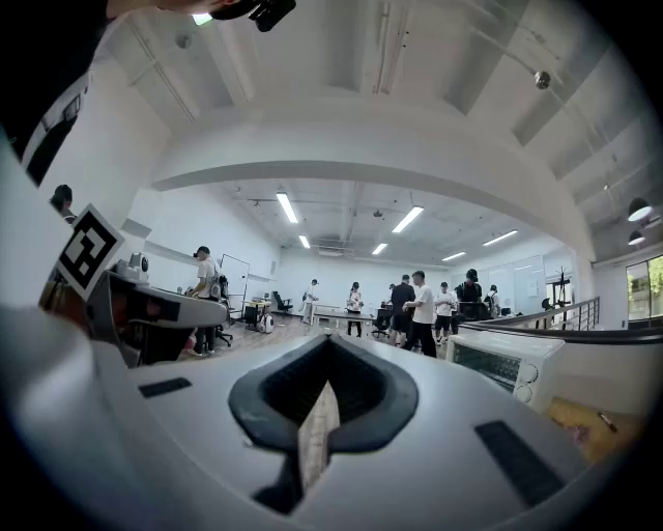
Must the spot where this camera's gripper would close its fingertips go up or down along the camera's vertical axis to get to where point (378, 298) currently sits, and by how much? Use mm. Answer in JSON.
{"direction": "down", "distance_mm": 1358}

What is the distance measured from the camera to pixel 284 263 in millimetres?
5921

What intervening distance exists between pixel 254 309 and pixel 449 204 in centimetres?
561.6

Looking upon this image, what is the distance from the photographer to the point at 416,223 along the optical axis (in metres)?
4.12

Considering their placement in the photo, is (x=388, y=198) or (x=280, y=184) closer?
(x=280, y=184)

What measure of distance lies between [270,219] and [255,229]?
564 mm

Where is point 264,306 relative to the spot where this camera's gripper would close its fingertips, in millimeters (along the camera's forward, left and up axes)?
(4088, 1892, -1321)

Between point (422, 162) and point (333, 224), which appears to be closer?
point (422, 162)

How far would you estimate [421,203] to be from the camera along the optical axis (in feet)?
10.88

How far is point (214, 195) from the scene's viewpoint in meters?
2.68

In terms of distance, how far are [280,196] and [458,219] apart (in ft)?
14.78

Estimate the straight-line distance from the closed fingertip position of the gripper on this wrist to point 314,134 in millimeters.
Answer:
1554

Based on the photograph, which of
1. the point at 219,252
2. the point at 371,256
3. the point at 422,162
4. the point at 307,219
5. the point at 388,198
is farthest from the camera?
the point at 371,256

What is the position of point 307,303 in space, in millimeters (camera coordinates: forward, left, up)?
(5259, 815, -1547)

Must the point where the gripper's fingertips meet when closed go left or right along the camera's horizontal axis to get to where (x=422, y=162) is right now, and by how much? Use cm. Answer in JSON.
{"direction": "right", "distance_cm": 78.2}

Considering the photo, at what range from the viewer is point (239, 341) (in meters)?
2.69

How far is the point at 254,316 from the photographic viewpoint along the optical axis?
3.80 meters

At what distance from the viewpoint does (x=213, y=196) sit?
2.66m

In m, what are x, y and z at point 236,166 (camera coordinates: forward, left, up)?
(1.137, 0.828, 0.813)

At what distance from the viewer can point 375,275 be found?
5583 millimetres

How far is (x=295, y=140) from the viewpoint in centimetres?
114.0

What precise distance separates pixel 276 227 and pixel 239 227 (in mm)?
1391

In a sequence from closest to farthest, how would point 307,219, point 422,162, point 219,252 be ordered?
point 422,162 < point 219,252 < point 307,219

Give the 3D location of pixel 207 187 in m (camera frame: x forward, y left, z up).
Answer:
(2.442, 2.417, 1.407)

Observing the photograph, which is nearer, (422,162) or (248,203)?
(422,162)

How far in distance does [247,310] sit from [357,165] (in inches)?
168.27

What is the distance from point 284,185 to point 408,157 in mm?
2689
